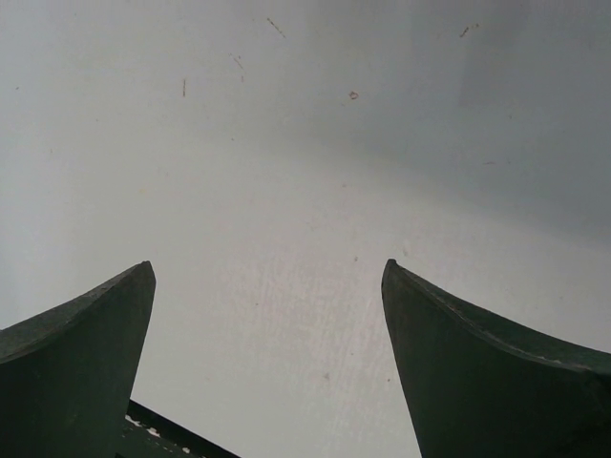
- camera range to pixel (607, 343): 0.199 m
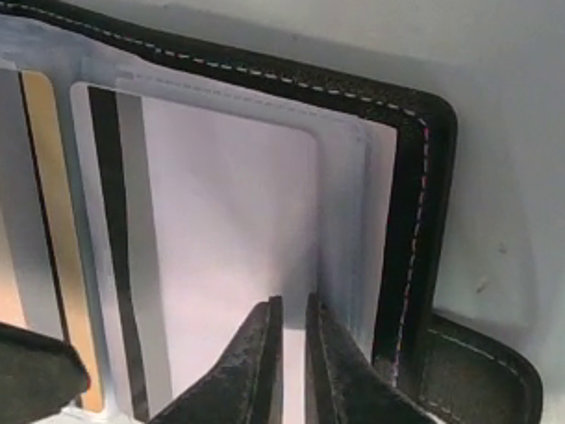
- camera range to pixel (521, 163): 0.121 m
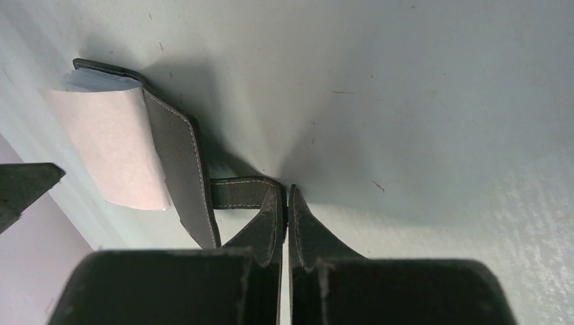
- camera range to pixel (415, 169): 0.106 m
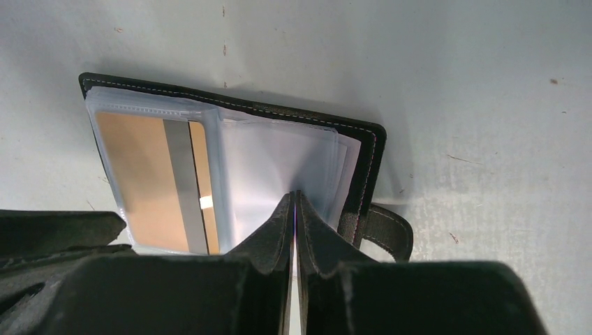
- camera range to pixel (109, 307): 0.030 m
